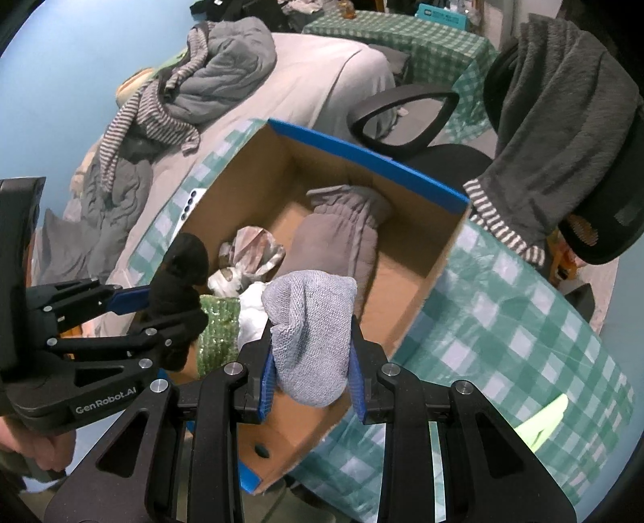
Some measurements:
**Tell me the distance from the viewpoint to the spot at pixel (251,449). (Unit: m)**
0.198

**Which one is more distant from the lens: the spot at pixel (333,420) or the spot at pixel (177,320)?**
spot at pixel (333,420)

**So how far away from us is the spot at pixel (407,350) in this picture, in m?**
0.242

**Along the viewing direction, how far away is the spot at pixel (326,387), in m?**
0.096

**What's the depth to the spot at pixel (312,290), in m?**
0.108

